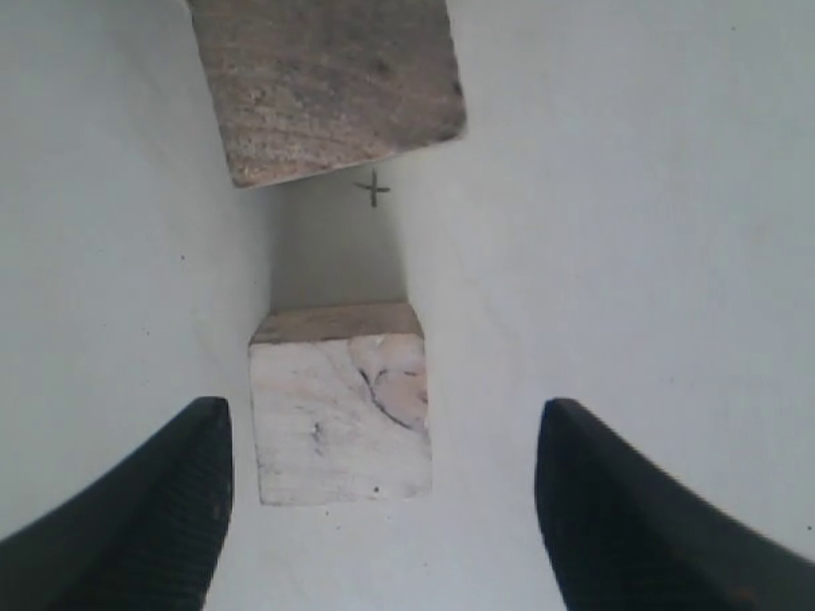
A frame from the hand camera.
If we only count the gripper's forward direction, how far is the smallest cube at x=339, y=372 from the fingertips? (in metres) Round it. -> 0.03 metres
